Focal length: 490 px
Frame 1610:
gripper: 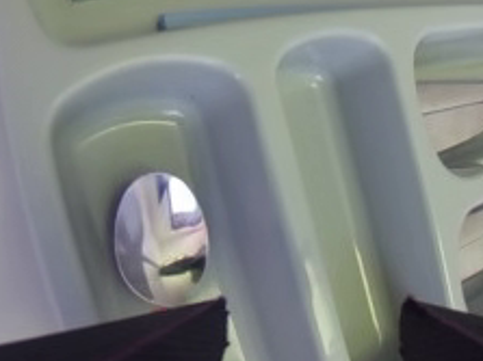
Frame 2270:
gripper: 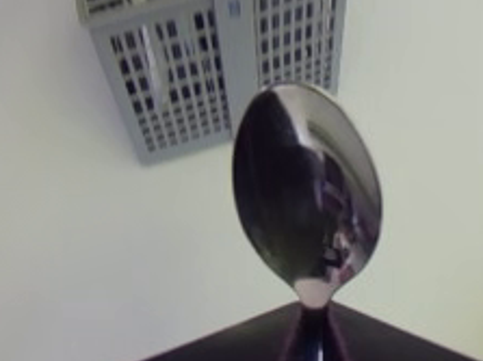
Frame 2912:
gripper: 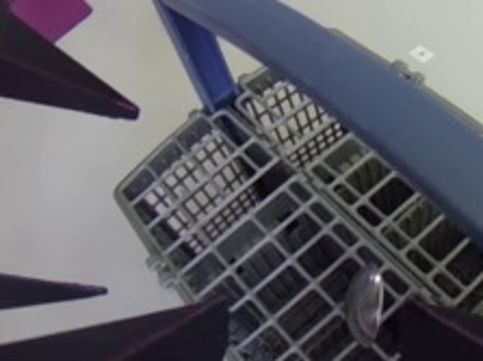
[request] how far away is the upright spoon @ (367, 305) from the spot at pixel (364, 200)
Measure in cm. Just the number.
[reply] 5.1
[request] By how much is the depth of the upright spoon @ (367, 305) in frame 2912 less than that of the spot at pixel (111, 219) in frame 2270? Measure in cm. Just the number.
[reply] 13.3
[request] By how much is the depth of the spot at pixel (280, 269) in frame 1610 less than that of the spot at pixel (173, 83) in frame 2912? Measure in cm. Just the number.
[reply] 31.1
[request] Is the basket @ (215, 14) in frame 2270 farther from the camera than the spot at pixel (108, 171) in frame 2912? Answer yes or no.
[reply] No.
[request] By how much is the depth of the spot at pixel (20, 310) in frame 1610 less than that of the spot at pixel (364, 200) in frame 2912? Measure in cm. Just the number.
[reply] 5.6
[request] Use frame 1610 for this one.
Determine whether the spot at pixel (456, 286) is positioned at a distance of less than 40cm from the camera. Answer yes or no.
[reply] Yes.
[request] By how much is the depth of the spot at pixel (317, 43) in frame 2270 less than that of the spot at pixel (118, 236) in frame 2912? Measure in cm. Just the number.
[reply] 8.9
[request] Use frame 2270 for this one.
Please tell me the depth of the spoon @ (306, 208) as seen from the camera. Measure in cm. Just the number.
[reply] 8.9
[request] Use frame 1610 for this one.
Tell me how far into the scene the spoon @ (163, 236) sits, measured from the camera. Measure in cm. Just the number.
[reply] 15.1
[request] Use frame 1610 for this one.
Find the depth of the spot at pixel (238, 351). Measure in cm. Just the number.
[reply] 16.3
